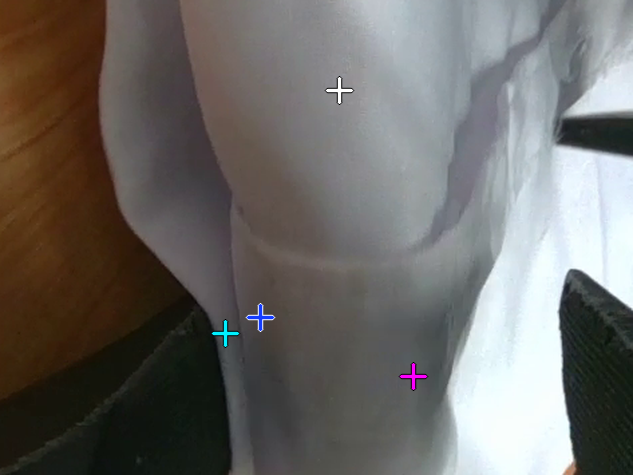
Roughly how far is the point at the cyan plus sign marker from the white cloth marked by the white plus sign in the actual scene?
1.7 inches
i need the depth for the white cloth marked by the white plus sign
4.2 inches
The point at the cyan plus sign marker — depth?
5.2 inches
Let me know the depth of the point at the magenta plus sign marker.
5.1 inches
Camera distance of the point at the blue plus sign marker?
4.9 inches
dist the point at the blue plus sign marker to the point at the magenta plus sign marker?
1.0 inches
